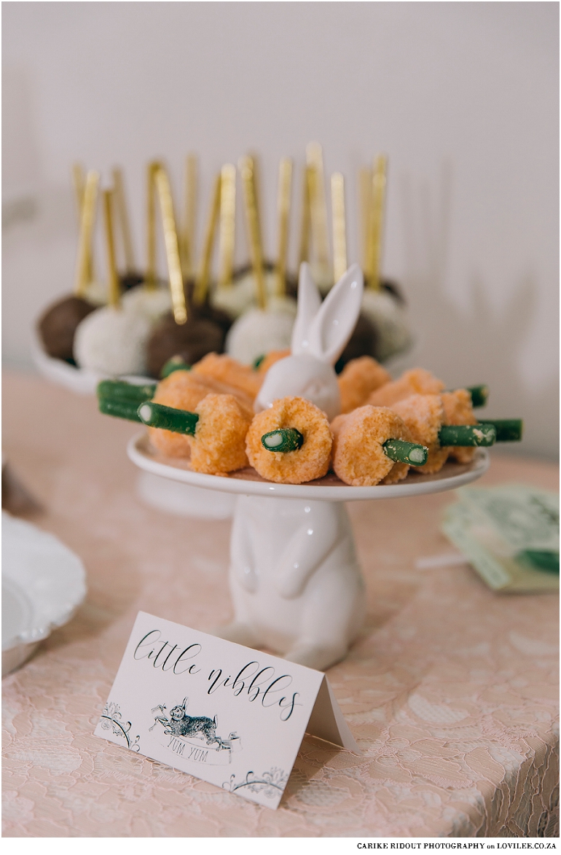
<question>I'm curious how long the chocolate cake pop at x=77, y=302 is. No need to be exact. Spell it out.</question>
<answer>fourteen centimetres</answer>
<question>Width of the cake pop at x=178, y=323 greater than 5 centimetres? Return a boolean.</question>
<answer>false</answer>
<question>Along whichever side is longest, how long is the cake pop at x=178, y=323? No need to be exact. Spell it out.</question>
<answer>thirteen centimetres</answer>
<question>What is the true length of the ceramic rabbit figurine at x=301, y=533, not its size in pixels? No need to be exact. Spell it out.</question>
<answer>twenty centimetres</answer>
